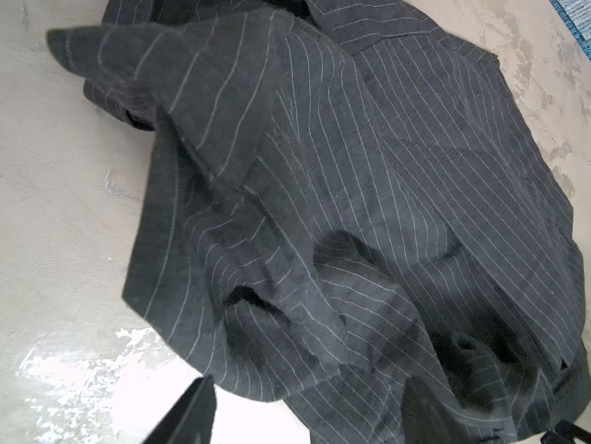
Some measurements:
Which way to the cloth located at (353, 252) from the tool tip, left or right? right
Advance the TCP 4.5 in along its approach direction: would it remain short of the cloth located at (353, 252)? yes
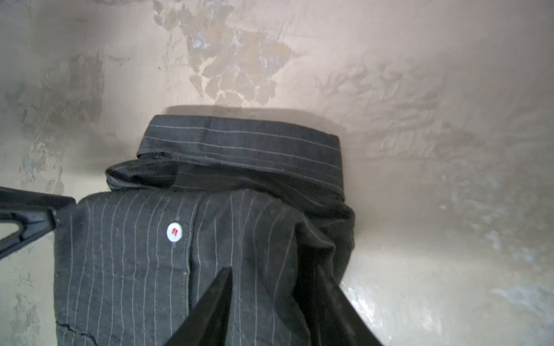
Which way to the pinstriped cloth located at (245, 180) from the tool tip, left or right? left
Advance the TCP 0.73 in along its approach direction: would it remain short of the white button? yes
